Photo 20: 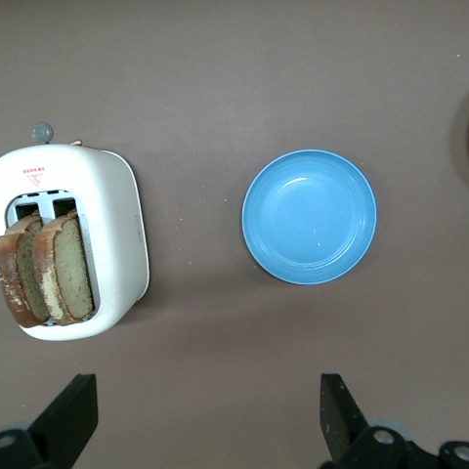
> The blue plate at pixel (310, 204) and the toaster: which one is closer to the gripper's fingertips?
the toaster
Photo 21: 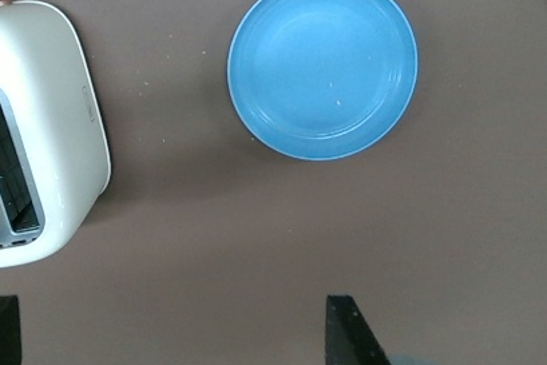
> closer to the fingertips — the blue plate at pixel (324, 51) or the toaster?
the toaster
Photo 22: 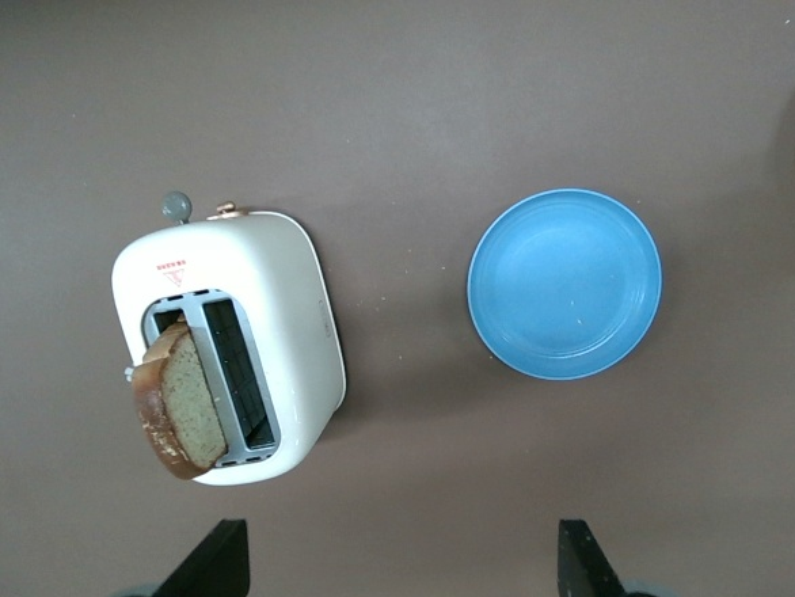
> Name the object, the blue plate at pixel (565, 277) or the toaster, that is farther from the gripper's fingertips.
the blue plate
